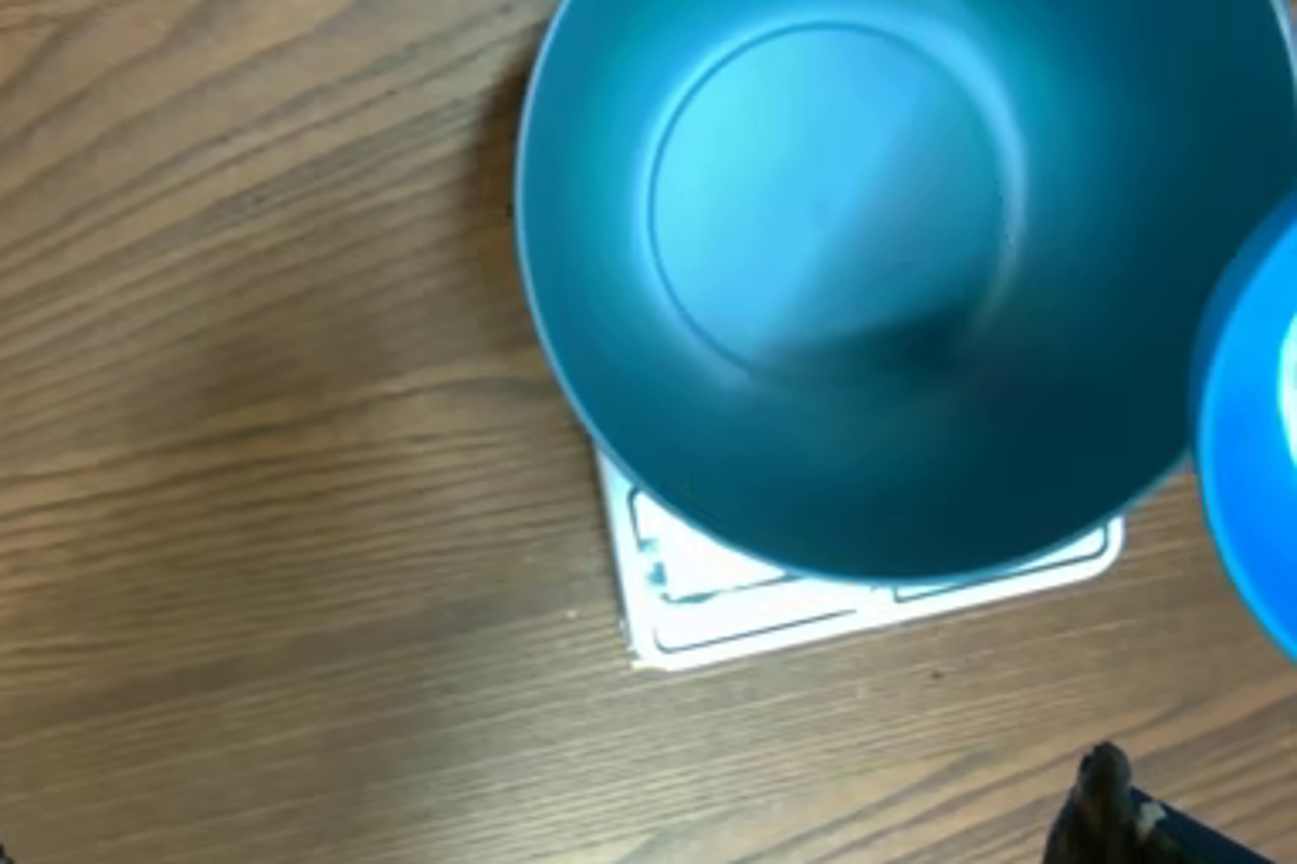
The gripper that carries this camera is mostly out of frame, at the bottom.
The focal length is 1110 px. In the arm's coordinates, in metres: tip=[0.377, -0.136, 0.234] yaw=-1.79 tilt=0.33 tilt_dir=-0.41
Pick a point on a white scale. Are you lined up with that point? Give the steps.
White scale: pixel (716, 608)
Spot straight below the gripper: (481, 442)
Gap right in the image ≈ 0.069 m
Gap up in the image ≈ -0.047 m
Image right, in the arm's axes = (cos(yaw), sin(yaw)) = (cos(-1.79), sin(-1.79)) = (-0.217, -0.976)
Image up, in the arm's axes = (-sin(yaw), cos(yaw)) = (0.976, -0.217)
Move = gap right · image right + gap up · image up = 0.069 · (-0.217, -0.976) + (-0.047) · (0.976, -0.217) = (-0.061, -0.057) m
Goal = tip + move = (0.377, -0.136) + (-0.061, -0.057) = (0.316, -0.193) m
Length of the move = √((-0.061)² + (-0.057)²) = 0.083 m
Lined up (within 0.02 m)? 0.083 ≥ 0.02, so no
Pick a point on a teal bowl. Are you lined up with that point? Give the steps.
Teal bowl: pixel (912, 147)
Spot straight below the gripper: (481, 442)
Gap right in the image ≈ 0.112 m
Gap up in the image ≈ 0.083 m
Image right, in the arm's axes = (cos(yaw), sin(yaw)) = (cos(-1.79), sin(-1.79)) = (-0.217, -0.976)
Image up, in the arm's axes = (-sin(yaw), cos(yaw)) = (0.976, -0.217)
Move = gap right · image right + gap up · image up = 0.112 · (-0.217, -0.976) + 0.083 · (0.976, -0.217) = (0.057, -0.127) m
Goal = tip + move = (0.377, -0.136) + (0.057, -0.127) = (0.434, -0.263) m
Length of the move = √(0.057² + (-0.127)²) = 0.139 m
Lined up (within 0.02 m)? 0.139 ≥ 0.02, so no
